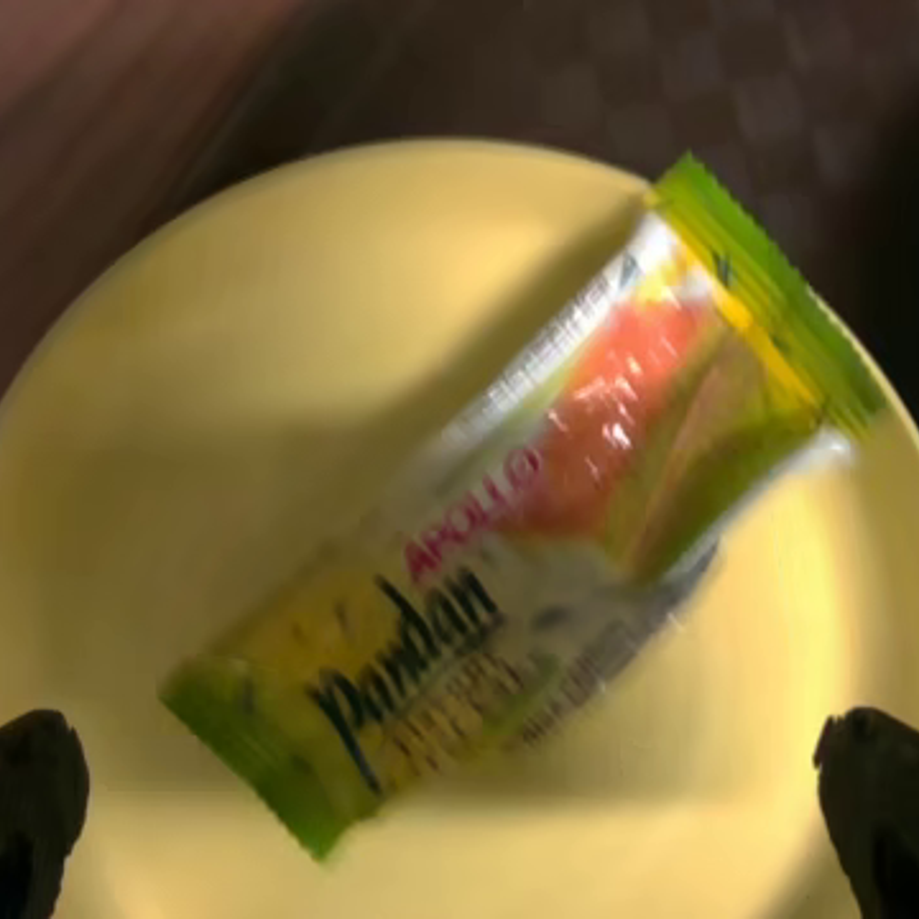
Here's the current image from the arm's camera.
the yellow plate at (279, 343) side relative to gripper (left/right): left
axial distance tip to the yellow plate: 92 mm
